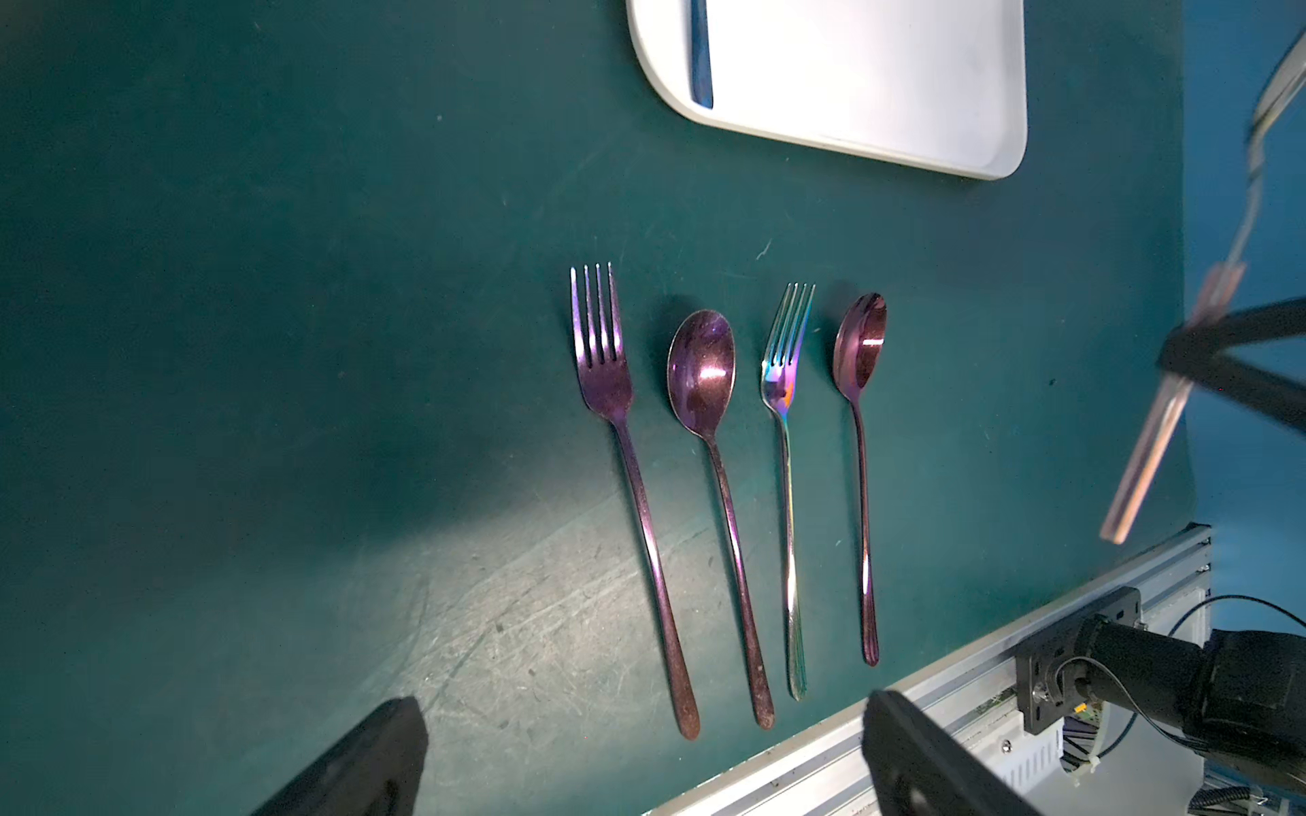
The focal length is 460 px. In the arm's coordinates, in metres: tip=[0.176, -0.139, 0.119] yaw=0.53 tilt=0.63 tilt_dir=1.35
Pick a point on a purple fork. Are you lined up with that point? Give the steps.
Purple fork: pixel (600, 358)
Spot straight below the gripper: (530, 549)
Offset right in the image ≈ 0.031 m
Offset up in the image ≈ 0.076 m
Image right, in the arm's axes = (cos(yaw), sin(yaw)) = (cos(0.53), sin(0.53)) = (0.863, 0.506)
Image up, in the arm's axes = (-sin(yaw), cos(yaw)) = (-0.506, 0.863)
Move = offset right × image right + offset up × image up = 0.031 × (0.863, 0.506) + 0.076 × (-0.506, 0.863) = (-0.012, 0.081) m
Target = tip + move = (0.176, -0.139) + (-0.012, 0.081) = (0.164, -0.058) m
Distance to move = √((-0.012)² + 0.081²) = 0.082 m
Lined up (within 0.02 m)? 0.082 ≥ 0.02, so no
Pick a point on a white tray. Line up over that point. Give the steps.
White tray: pixel (895, 80)
Spot straight below the gripper: (530, 549)
Offset right in the image ≈ 0.217 m
Offset up in the image ≈ 0.240 m
Image right, in the arm's axes = (cos(yaw), sin(yaw)) = (cos(0.53), sin(0.53)) = (0.863, 0.506)
Image up, in the arm's axes = (-sin(yaw), cos(yaw)) = (-0.506, 0.863)
Move = offset right × image right + offset up × image up = 0.217 × (0.863, 0.506) + 0.240 × (-0.506, 0.863) = (0.066, 0.317) m
Target = tip + move = (0.176, -0.139) + (0.066, 0.317) = (0.242, 0.178) m
Distance to move = √(0.066² + 0.317²) = 0.324 m
Lined up already (within 0.02 m)? 0.324 ≥ 0.02, so no
